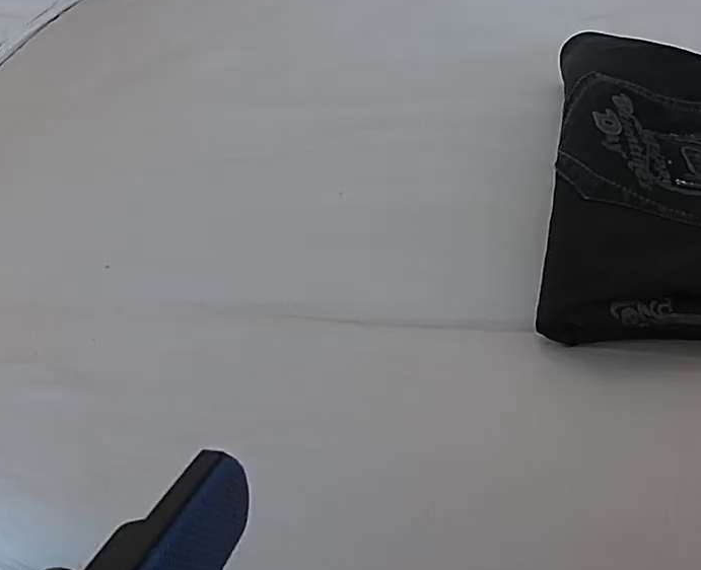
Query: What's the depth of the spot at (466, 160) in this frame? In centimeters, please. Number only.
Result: 34.6
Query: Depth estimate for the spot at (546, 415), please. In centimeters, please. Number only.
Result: 21.4
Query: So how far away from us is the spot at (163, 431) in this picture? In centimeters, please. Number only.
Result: 24.9
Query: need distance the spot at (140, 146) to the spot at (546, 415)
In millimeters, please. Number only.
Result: 375
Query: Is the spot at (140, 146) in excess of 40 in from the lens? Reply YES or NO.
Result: NO
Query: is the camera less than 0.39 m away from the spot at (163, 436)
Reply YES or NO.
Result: YES
